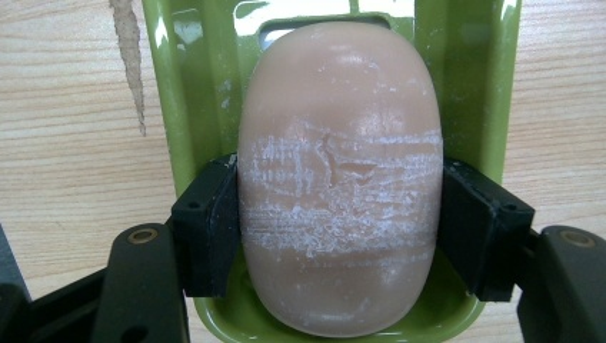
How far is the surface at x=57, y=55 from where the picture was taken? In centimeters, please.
11.4

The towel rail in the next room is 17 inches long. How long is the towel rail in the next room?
17 inches

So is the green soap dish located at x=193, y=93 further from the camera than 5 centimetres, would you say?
yes

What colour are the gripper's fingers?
Black

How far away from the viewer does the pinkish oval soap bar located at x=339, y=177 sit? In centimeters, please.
7.1

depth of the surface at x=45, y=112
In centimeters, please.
11.9

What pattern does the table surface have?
Wood grain

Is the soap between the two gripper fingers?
Yes, it is.

